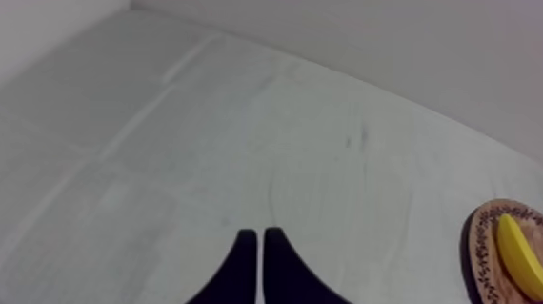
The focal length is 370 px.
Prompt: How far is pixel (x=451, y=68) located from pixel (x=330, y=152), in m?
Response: Looks like 0.332 m.

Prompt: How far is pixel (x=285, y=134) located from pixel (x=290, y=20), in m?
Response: Looks like 0.273 m.

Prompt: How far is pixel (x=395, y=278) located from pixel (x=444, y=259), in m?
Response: Looks like 0.082 m.

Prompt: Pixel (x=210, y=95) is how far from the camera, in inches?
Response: About 19.8 in.

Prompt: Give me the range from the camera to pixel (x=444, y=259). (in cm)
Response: The camera is 38.3 cm from pixel (x=444, y=259).

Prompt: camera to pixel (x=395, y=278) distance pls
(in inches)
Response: About 13.7 in from the camera.

